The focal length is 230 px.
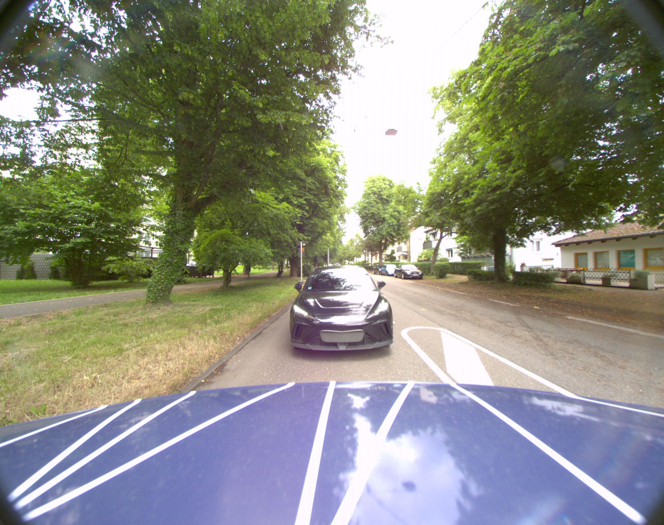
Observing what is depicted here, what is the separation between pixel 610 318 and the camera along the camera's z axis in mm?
6647

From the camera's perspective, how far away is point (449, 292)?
12338 mm

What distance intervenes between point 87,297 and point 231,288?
226 inches

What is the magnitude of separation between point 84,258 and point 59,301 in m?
5.89

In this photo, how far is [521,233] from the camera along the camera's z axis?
12.7 metres

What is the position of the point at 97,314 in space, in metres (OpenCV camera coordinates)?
(-6.89, 1.45, 6.83)

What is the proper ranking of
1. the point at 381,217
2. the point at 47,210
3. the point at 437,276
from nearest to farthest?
the point at 47,210, the point at 437,276, the point at 381,217

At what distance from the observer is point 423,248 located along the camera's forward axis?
124 feet

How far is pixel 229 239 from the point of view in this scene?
10.0m

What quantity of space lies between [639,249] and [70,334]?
24.0 metres

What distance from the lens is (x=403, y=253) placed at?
48.5 meters

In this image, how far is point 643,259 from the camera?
1296cm

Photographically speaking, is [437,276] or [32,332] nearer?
[32,332]

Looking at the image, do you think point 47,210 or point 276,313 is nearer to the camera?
point 276,313

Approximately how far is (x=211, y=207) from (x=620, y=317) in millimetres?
12233

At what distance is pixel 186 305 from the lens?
8352 mm

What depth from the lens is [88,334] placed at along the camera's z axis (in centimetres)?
469

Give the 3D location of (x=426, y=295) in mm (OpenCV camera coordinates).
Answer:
(4590, 1480, 11441)

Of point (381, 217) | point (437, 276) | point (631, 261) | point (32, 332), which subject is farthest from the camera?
point (381, 217)

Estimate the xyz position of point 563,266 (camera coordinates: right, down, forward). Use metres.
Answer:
(16.93, 0.09, 17.16)

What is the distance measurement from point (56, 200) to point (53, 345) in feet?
37.7

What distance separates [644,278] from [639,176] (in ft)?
18.9

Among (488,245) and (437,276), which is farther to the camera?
(437,276)
